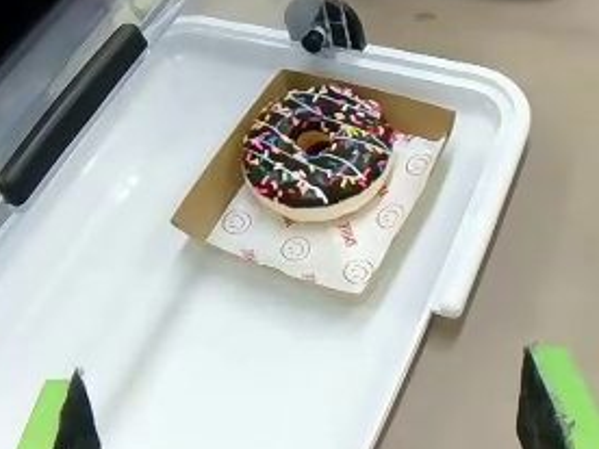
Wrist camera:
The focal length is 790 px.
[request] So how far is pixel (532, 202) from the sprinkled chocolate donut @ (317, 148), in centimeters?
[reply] roughly 13.8cm
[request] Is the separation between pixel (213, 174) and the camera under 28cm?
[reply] no
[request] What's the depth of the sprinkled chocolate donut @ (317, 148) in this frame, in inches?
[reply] roughly 18.7in
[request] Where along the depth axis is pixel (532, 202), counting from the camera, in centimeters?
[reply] roughly 47.2cm
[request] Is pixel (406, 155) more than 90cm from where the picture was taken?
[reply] no
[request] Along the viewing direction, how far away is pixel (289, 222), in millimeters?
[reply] roughly 467mm
